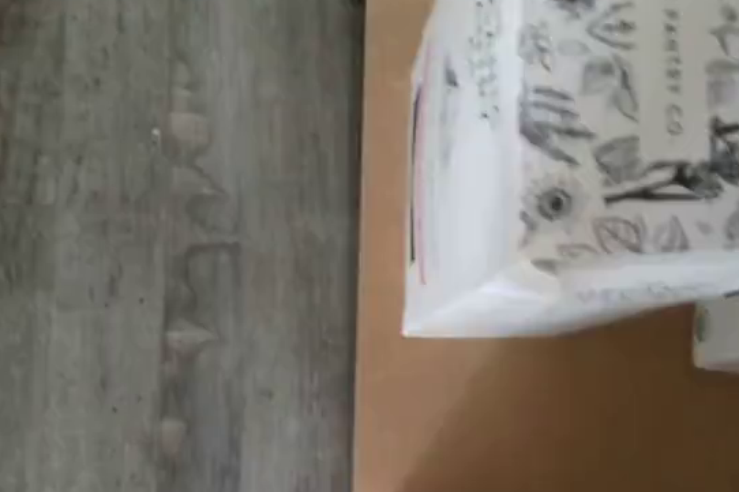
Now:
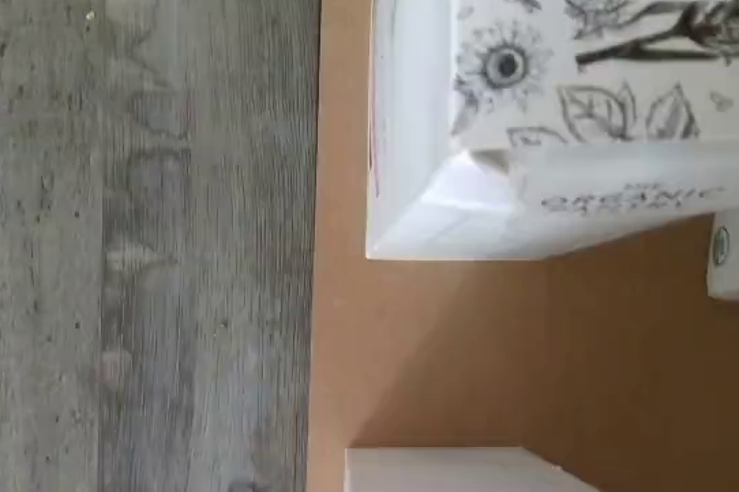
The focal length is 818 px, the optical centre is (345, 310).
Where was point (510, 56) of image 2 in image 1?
[558, 197]
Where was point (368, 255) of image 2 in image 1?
[405, 333]
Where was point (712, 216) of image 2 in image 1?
[693, 304]
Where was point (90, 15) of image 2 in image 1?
[156, 131]
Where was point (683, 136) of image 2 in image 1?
[681, 250]
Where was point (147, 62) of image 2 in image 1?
[205, 170]
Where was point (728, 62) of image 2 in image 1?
[708, 201]
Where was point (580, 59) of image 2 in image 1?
[607, 199]
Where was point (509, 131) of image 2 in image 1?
[558, 247]
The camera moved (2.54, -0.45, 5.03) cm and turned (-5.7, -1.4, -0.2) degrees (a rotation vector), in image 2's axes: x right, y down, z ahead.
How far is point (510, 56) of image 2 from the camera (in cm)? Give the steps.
In image 1: (558, 197)
Lens distortion: small
Without the rotation = (558, 197) rotated by (5.7, 1.4, 0.2) degrees = (584, 112)
Parallax in x = 584 - 510 = 74 px
Pixels from centre = 584 - 345 = 239 px
Depth = (focal length × move right - pixels from centre × move ahead) / parallax = (818 × 2.54 - 239 × 5.03) / 74 = (2077.72 - 1202.17) / 74 = 875.55 / 74 = 11.8 cm
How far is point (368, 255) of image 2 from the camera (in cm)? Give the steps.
In image 1: (405, 333)
Lens distortion: small
Without the rotation = (405, 333) rotated by (5.7, 1.4, 0.2) degrees = (425, 252)
Parallax in x = 425 - 368 = 57 px
Pixels from centre = 425 - 345 = 80 px
Depth = (focal length × move right - pixels from centre × move ahead) / parallax = (818 × 2.54 - 80 × 5.03) / 57 = (2077.72 - 402.4) / 57 = 1675.32 / 57 = 29.4 cm
